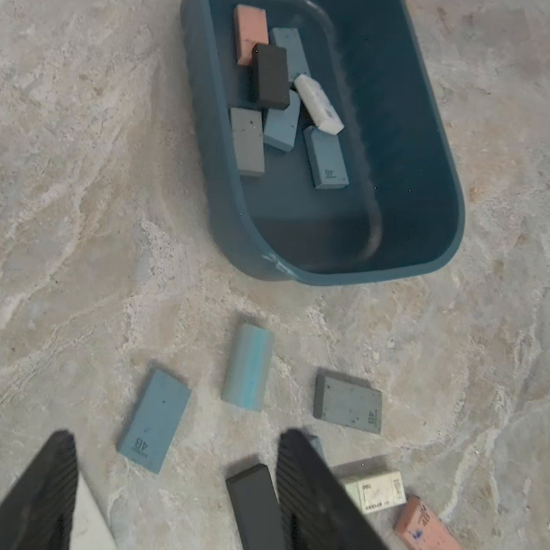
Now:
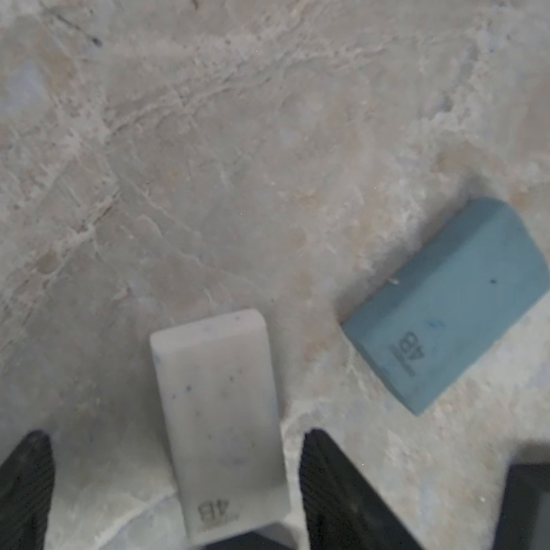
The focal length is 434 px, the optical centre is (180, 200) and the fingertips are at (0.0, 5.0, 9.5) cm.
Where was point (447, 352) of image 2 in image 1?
[156, 440]
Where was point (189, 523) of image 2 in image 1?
out of view
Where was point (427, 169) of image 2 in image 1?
[128, 366]
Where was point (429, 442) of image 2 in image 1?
[181, 487]
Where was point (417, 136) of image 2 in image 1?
[119, 356]
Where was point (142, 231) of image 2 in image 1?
[15, 448]
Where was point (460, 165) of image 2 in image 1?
[141, 359]
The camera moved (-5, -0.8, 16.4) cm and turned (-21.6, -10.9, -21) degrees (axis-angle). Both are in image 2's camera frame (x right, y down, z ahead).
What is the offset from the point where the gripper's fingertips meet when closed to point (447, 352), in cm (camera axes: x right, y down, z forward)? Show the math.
Match in image 1: (156, 440)
Lens distortion: small
Without the rotation = (156, 440) rotated by (21.6, 10.9, 21) degrees = (189, 251)
Disparity in x = 189 - 447 = -258 px
Pixels from centre = 189 - 180 = 9 px
Depth = (focal length * move right - pixels from centre * move ahead) / disparity = (434 * (-5) - 9 * 16.4) / (-258) = (-2170 - 147.6) / (-258) = -2317.6 / (-258) = 9.0 cm
Right of the camera ~ 5.5 cm
Down from the camera ~ 2.9 cm
Offset = (right, down, depth) - fingertips = (5.5, 2.9, 9.0) - (0.0, 5.0, 9.5) = (5.5, -2.1, -0.5) cm
Would closing now pinch that exact spot? no
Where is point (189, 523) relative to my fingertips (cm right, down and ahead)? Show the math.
Match in image 1: out of view, so can't triangulate
Estimated depth ~ 9.5 cm
Right of the camera ~ 0.2 cm
Down from the camera ~ 6.6 cm
Offset = (right, down, depth) - fingertips = (0.2, 6.6, 9.5) - (0.0, 5.0, 9.5) = (0.2, 1.6, 0.0) cm
Would closing now pinch that exact spot? maybe
